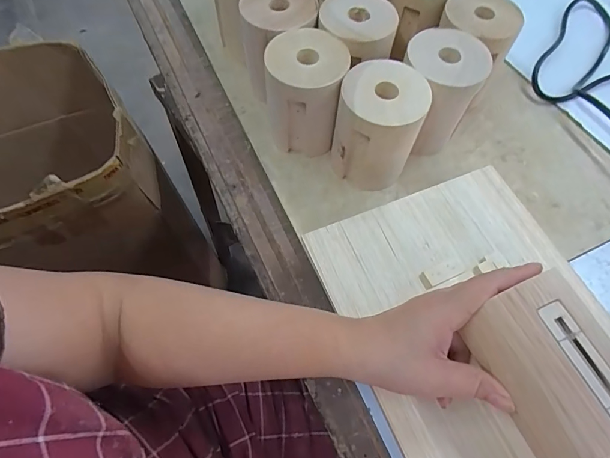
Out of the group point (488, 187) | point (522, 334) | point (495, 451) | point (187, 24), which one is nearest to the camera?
point (522, 334)

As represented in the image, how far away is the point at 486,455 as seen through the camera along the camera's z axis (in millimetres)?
271

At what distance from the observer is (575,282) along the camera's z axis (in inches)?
13.48

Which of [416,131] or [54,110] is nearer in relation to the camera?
[416,131]

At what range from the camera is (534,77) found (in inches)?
18.61

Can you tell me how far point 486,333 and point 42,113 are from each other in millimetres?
693

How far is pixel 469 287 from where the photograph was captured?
25.6 cm

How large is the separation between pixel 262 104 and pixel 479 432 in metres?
0.372

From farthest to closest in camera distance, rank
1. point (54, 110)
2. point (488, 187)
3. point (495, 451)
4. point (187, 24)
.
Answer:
1. point (54, 110)
2. point (187, 24)
3. point (488, 187)
4. point (495, 451)

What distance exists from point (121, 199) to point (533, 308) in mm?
459

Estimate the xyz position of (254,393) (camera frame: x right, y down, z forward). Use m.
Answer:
(-0.051, 0.166, 0.389)

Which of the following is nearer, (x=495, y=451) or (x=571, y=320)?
(x=571, y=320)

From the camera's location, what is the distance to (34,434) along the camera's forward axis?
0.181 meters

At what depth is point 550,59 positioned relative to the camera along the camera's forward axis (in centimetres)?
47.9

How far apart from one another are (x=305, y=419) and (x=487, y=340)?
0.229 meters

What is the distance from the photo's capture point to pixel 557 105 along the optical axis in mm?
466

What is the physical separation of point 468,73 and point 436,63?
3.1cm

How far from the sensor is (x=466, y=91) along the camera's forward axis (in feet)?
1.162

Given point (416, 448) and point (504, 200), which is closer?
point (416, 448)

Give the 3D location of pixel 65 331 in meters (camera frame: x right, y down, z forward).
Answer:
(-0.145, 0.062, 0.232)

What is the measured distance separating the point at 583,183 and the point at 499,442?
0.978 feet

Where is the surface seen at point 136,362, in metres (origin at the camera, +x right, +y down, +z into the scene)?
(-0.116, 0.092, 0.264)

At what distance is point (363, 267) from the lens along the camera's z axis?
0.339 metres
